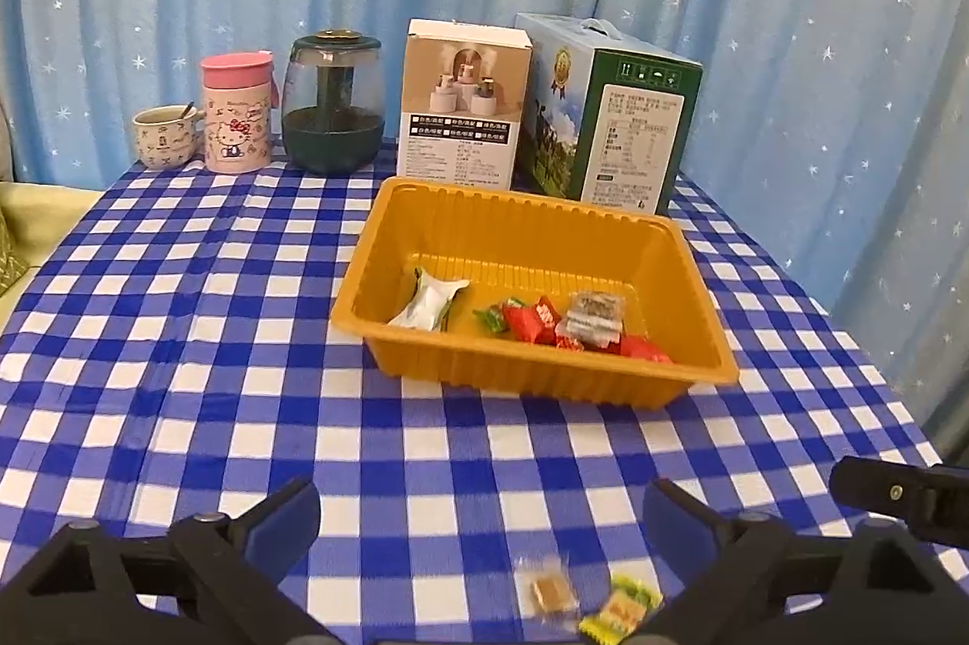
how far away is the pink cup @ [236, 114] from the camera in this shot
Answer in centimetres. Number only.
59
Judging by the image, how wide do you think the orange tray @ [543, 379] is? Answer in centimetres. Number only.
27
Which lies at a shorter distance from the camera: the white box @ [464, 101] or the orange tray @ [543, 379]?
orange tray
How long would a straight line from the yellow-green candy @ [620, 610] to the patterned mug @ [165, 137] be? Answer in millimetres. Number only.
685
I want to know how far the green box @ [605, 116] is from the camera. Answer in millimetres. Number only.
531
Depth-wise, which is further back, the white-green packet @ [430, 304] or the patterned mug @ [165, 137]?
patterned mug
